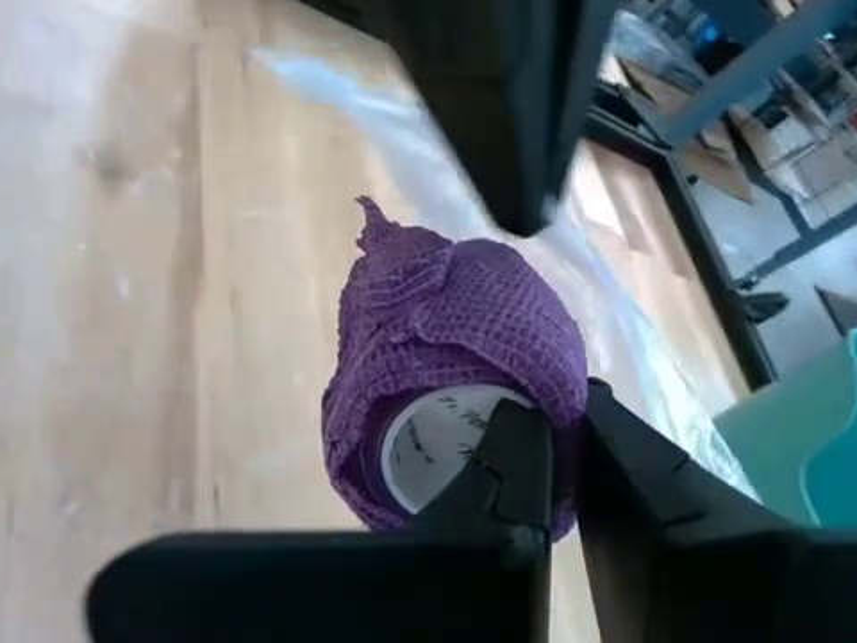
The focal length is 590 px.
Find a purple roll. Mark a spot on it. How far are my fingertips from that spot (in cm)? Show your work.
Where the fingertips would meet: at (556, 418), depth ≈ 10.9 cm
Purple roll: at (457, 331), depth ≈ 9.4 cm
Forward = object depth − fingertip depth = 9.4 − 10.9 = -1.5 cm
Right of the fingertips ≈ -1.7 cm
Down from the fingertips ≈ -1.7 cm
Total distance = √(forward² + right² + down²) = √((-1.5)² + (-1.7)² + (-1.7)²) = 2.8 cm
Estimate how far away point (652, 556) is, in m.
0.06
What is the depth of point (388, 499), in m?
0.10
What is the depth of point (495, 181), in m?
0.12
